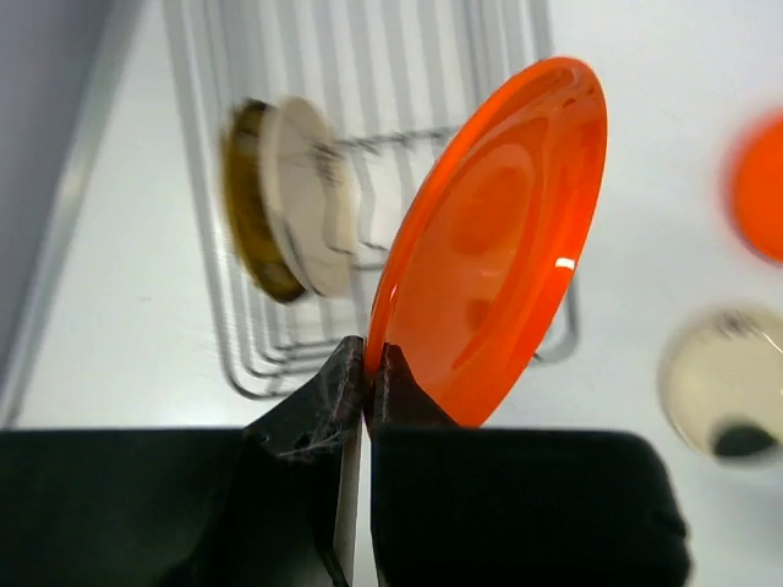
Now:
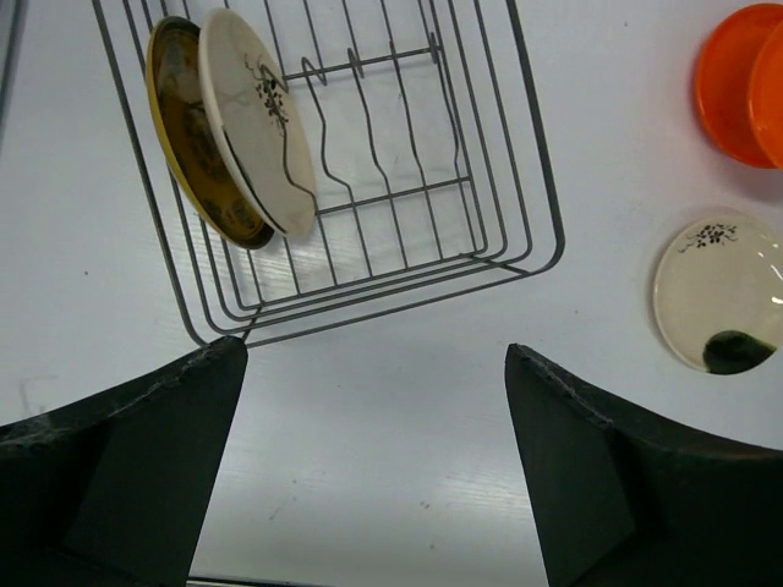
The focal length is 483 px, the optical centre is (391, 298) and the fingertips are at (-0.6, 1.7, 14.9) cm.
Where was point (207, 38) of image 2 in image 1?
[274, 121]
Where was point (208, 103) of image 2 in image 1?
[266, 174]
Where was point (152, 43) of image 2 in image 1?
[230, 128]
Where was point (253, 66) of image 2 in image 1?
[310, 137]
